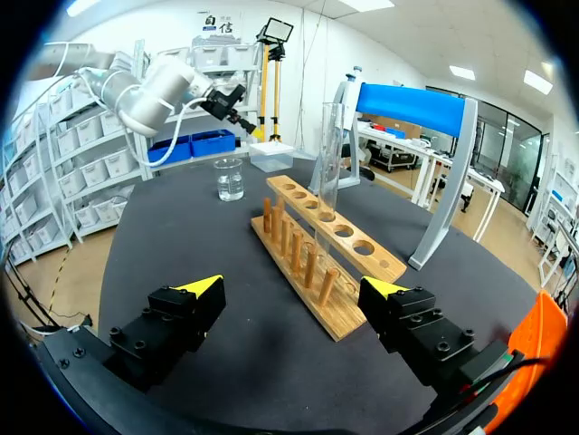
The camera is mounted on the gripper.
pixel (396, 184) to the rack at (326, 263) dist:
228.0 centimetres.
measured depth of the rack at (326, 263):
24.0 centimetres.
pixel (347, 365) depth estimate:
14.0 centimetres.
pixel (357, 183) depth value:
51.6 centimetres.
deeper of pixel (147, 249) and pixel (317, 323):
Pixel (147, 249).
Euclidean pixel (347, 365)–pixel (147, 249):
34.9 centimetres.
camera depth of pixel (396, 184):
211.1 centimetres.
